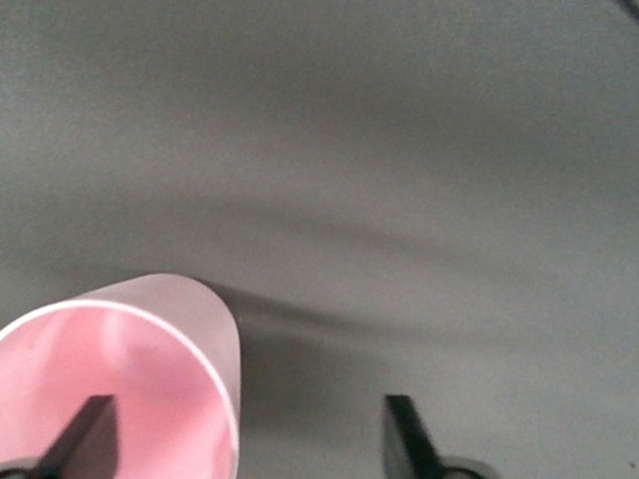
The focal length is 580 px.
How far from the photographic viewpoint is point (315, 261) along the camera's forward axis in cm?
22.7

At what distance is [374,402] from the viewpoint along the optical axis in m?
0.24

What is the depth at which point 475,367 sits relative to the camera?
235mm

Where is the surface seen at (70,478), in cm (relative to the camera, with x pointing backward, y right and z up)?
(-12.4, -5.5, -5.3)

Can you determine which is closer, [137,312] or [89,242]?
[137,312]

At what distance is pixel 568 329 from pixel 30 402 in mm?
198

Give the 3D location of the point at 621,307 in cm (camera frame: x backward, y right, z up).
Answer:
(-23.5, 11.8, -2.7)

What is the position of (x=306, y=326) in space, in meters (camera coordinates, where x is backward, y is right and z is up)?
(-0.231, -0.006, -0.035)

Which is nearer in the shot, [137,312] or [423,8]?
[137,312]

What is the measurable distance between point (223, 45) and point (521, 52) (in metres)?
0.11

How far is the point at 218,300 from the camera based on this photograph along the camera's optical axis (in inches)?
8.89

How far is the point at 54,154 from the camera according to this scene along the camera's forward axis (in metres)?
0.22

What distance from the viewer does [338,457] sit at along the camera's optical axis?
0.24 meters

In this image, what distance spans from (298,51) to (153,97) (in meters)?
0.06

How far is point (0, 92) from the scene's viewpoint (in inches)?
8.41

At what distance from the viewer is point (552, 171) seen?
22.7 centimetres

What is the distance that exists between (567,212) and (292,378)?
12.6 centimetres

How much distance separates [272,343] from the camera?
0.23m

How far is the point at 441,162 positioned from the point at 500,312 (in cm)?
6.4

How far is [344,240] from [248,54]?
0.266ft
